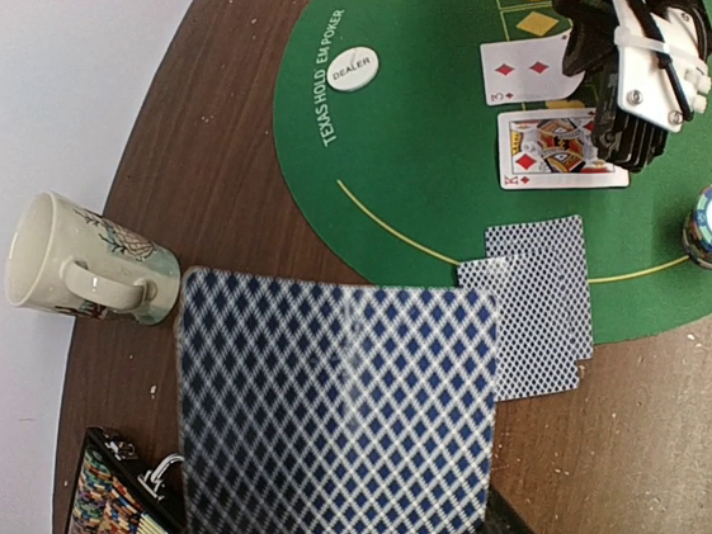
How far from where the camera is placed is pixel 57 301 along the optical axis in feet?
0.839

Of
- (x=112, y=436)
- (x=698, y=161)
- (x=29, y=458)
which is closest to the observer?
(x=698, y=161)

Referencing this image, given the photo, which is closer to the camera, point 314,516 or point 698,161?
point 314,516

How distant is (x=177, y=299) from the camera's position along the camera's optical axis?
36.0 cm

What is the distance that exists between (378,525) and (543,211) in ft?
0.752

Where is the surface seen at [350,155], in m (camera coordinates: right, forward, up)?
(-0.004, 0.318, 0.085)

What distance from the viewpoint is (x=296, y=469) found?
2.60 inches

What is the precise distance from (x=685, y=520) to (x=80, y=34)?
0.717 metres

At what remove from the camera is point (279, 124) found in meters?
0.358

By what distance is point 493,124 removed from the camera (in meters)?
0.277

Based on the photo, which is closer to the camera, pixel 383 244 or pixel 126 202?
pixel 383 244

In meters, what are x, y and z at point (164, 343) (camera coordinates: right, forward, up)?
(-0.172, 0.353, -0.068)

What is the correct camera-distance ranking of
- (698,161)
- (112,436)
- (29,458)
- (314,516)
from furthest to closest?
(29,458), (112,436), (698,161), (314,516)

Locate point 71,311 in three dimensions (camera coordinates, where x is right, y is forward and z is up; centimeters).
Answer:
(-21.9, 27.8, -3.3)

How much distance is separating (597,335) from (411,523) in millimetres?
199

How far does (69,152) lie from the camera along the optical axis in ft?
1.357

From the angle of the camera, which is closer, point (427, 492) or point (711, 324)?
point (427, 492)

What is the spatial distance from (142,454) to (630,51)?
1.500 feet

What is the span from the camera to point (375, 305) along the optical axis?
0.071m

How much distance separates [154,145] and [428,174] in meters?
0.330

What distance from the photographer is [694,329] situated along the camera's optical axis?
0.193m

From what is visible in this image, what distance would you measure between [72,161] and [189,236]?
21.3 cm

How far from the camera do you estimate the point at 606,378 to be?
0.689 feet
